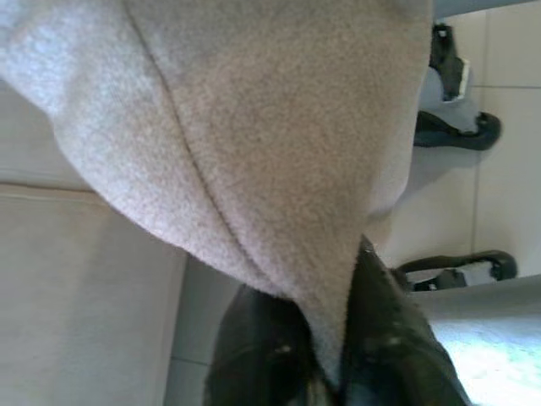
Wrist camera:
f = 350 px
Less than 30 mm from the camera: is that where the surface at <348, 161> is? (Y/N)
N.
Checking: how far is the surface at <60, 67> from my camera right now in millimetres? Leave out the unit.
64
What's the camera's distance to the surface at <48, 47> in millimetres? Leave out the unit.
64
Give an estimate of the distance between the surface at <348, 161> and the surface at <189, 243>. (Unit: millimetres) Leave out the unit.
33
